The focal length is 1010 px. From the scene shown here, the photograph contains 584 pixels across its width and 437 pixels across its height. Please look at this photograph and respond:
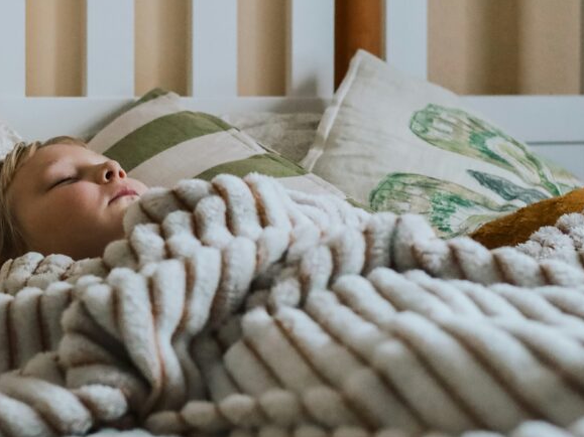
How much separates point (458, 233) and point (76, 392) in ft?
2.46

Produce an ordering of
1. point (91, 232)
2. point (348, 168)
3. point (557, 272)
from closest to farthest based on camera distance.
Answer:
point (557, 272) < point (91, 232) < point (348, 168)

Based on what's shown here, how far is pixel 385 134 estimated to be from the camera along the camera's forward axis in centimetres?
150

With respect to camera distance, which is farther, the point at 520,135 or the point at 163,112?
the point at 520,135

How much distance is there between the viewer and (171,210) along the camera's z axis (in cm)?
75

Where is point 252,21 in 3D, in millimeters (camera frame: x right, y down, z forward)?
(-70, -351, 1792)

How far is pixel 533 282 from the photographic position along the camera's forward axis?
2.28ft

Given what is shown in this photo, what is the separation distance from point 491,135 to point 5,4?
0.79 m

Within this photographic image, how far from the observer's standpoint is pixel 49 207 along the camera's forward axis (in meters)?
1.15

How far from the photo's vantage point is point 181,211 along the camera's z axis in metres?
0.74

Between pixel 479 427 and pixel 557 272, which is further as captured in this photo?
pixel 557 272

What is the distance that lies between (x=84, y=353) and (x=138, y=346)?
4 cm

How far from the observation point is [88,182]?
1158 mm

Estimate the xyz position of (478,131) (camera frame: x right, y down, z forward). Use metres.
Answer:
(0.29, -0.14, 1.58)

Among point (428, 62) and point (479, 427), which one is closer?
point (479, 427)

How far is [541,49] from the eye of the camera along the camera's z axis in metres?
1.98

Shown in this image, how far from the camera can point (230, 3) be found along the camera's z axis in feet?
5.52

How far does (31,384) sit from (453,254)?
0.30 m

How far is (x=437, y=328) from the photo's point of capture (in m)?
0.57

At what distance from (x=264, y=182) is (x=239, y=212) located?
4cm

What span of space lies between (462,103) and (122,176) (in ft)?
2.27

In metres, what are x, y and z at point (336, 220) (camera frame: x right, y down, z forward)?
(0.04, 0.00, 0.84)

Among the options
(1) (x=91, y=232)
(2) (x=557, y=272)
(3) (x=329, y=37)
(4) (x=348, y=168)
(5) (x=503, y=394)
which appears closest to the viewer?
(5) (x=503, y=394)
